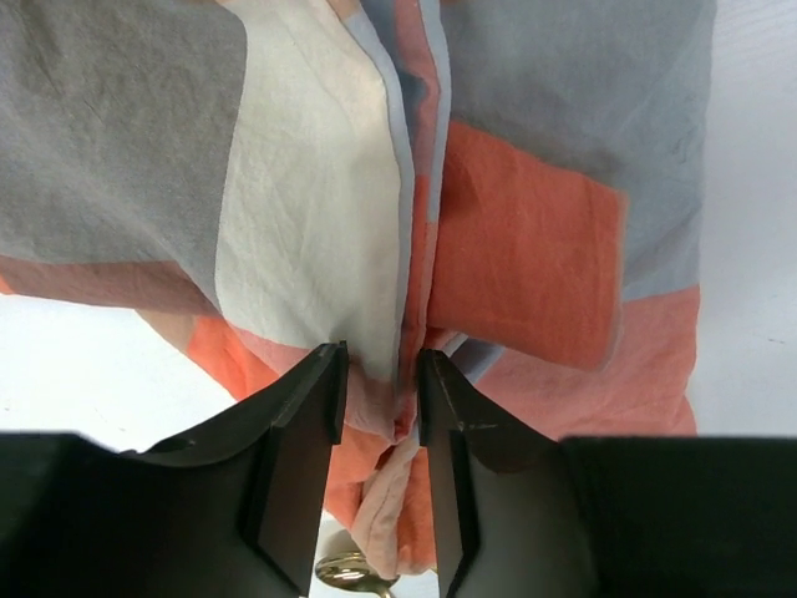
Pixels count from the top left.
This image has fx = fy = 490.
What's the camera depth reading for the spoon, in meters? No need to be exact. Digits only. 0.24
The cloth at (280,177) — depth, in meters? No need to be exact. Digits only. 0.14
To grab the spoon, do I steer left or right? left
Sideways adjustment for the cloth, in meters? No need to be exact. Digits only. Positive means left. 0.03
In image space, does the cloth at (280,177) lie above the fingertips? yes
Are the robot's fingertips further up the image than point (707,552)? yes
